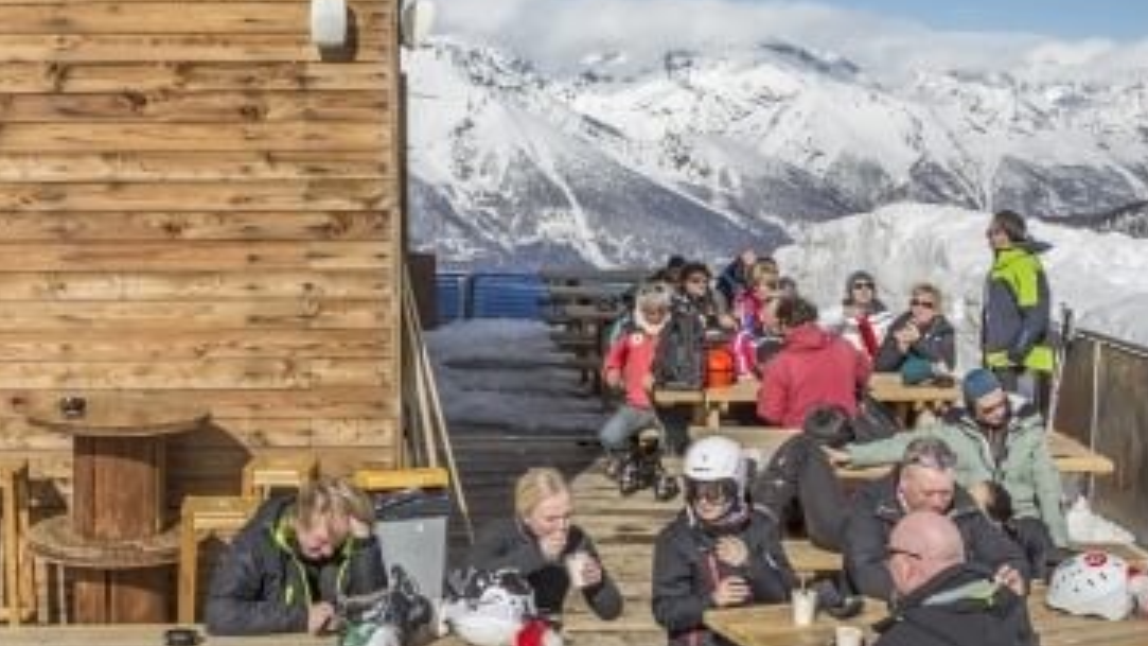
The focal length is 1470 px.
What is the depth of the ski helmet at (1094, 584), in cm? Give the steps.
Edge pixels: (1045, 593), (1132, 593)
Physical size: about 34.5 cm
Size in the image = 1132 - 1045 = 87 px
Distance = focal length * physical size / size in the image = 1470 * 34.5 / 87 = 582.9 cm
